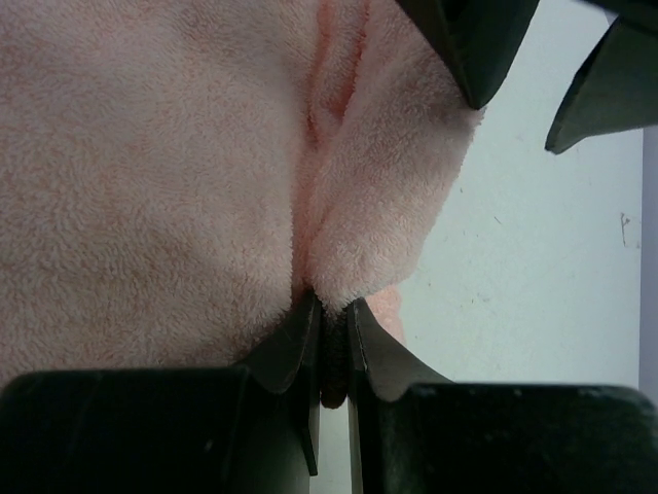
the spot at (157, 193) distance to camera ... 11.3cm
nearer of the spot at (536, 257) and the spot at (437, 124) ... The spot at (437, 124)
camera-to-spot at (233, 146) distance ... 13.0cm
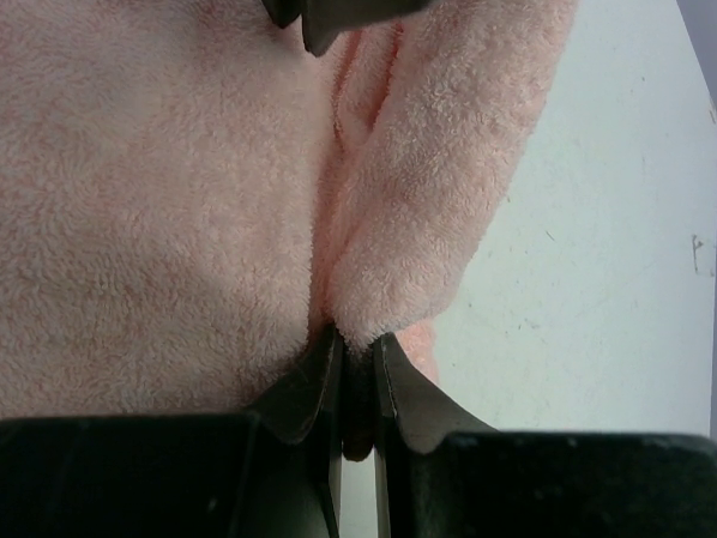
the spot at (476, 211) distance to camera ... 13.5cm
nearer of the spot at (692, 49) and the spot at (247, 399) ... The spot at (247, 399)
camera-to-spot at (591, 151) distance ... 33.4cm
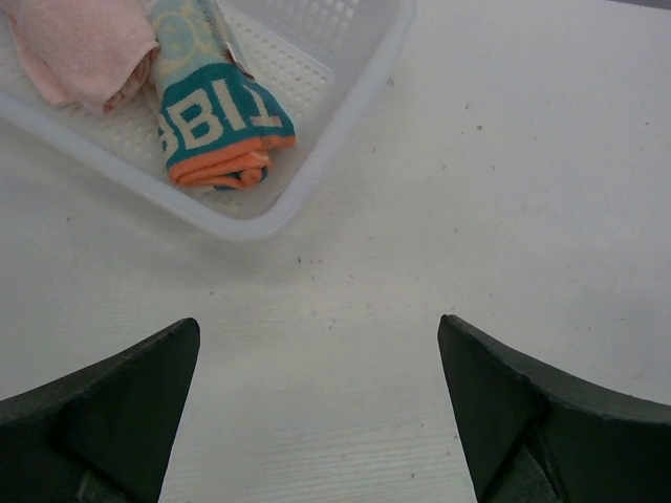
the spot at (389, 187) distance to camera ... 39.2cm
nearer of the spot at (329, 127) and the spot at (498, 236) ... The spot at (329, 127)
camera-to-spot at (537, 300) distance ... 40.5cm
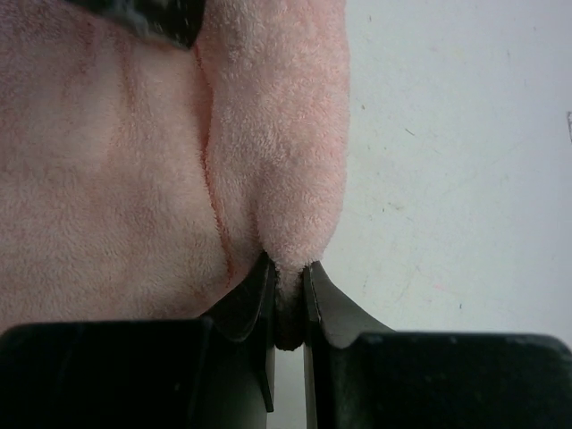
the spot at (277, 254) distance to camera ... 12.2cm
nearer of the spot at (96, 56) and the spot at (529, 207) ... The spot at (96, 56)
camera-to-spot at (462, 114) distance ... 30.0cm
